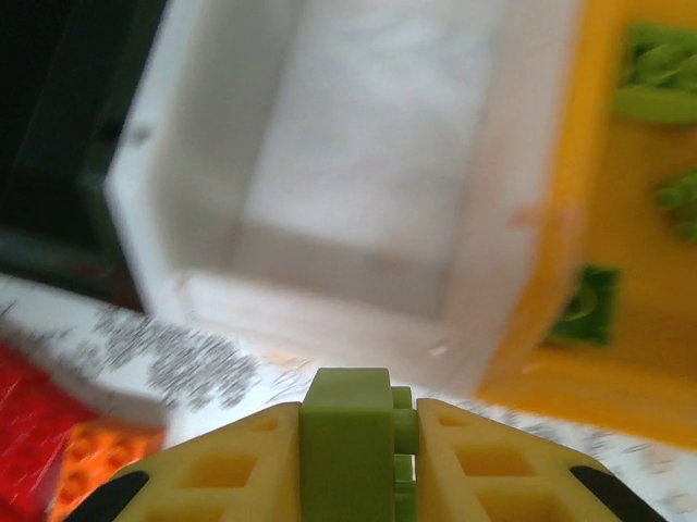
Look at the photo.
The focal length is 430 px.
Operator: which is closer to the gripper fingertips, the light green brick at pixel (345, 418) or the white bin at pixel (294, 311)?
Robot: light green brick
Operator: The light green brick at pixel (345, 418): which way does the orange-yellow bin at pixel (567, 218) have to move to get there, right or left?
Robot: left
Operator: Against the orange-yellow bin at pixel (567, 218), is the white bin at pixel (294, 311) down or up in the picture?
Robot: down
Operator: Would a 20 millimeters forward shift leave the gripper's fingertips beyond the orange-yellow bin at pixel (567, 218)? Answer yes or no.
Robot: No
